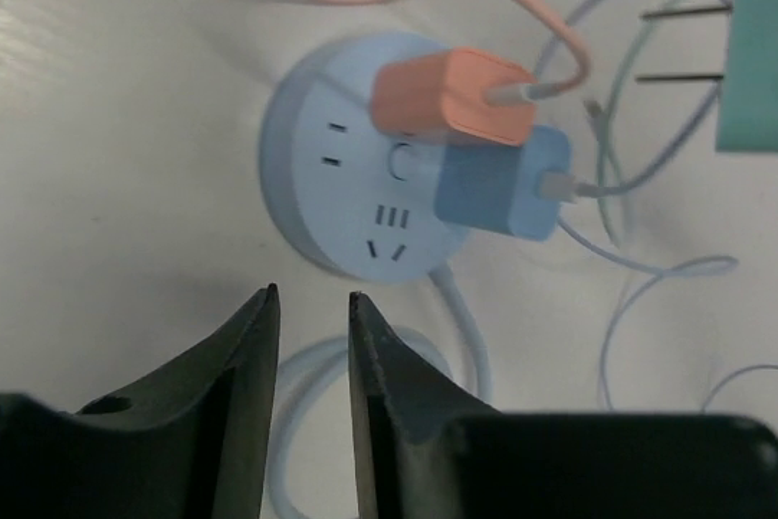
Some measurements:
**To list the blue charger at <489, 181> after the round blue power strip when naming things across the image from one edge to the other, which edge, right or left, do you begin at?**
Left

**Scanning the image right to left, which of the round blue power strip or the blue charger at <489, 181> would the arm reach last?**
The round blue power strip

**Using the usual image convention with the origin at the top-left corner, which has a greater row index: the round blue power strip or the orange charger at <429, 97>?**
The round blue power strip

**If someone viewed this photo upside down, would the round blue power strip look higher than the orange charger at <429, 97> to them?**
Yes

